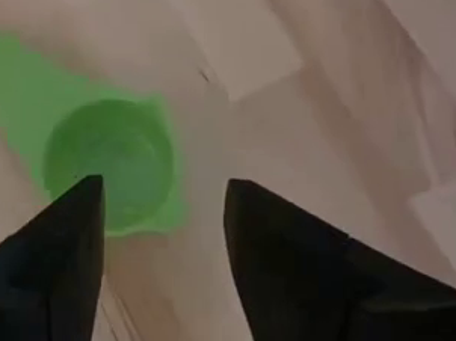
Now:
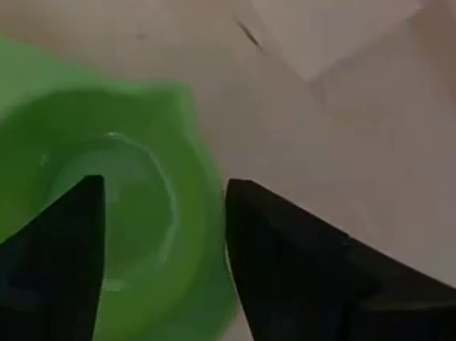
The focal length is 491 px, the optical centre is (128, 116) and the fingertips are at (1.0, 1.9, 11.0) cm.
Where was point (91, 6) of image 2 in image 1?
[116, 54]
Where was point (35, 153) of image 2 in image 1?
[89, 139]
